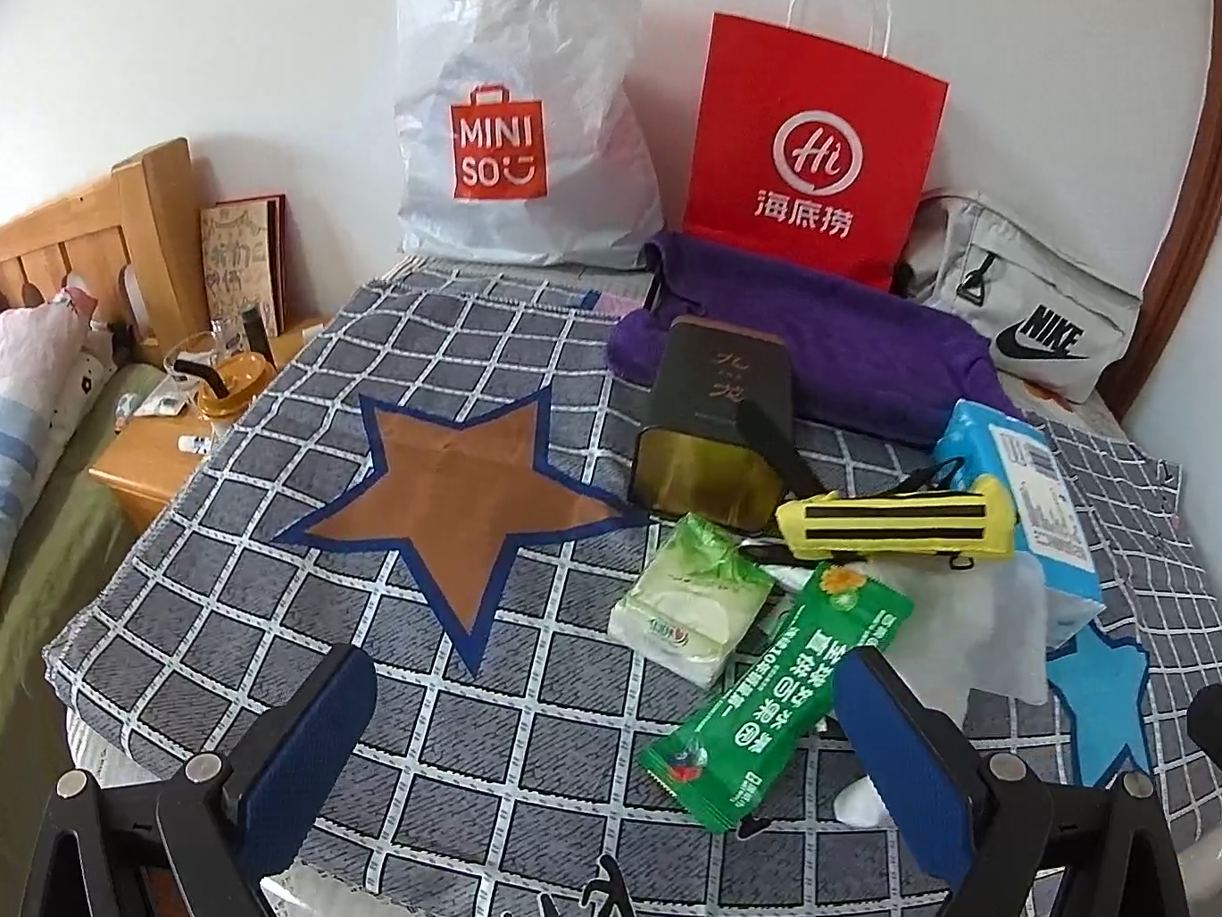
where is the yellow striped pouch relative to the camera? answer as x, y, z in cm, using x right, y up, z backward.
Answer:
(11.8, -1.5, -20.1)
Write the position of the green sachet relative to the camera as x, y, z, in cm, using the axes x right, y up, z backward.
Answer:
(7.0, -8.6, -20.1)
